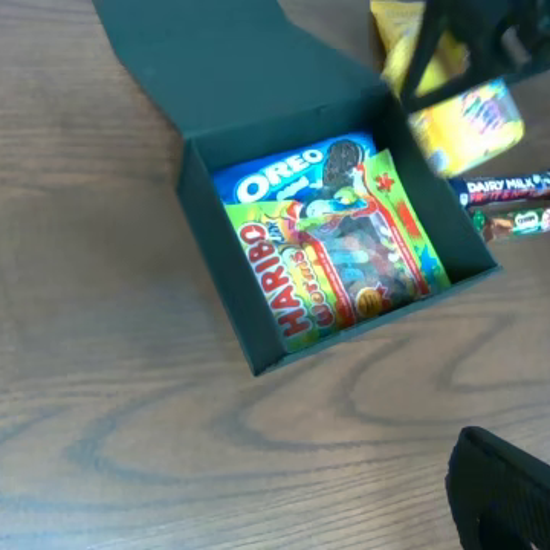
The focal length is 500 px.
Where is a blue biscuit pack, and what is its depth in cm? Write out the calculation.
Position in the image: (303, 174)
Opposite edges: (291, 151), (306, 204)
Size in the image = √((306 − 291)² + (204 − 151)²) = 55 px
Real size ≈ 5.2 cm
Depth = focal length × real size / size in the image = 500 × 5.2 / 55 = 47.3 cm
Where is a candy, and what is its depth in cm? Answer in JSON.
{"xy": [480, 191], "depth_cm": 49.5}
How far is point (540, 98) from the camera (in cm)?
57.6
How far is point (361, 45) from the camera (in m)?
0.55
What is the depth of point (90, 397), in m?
0.37
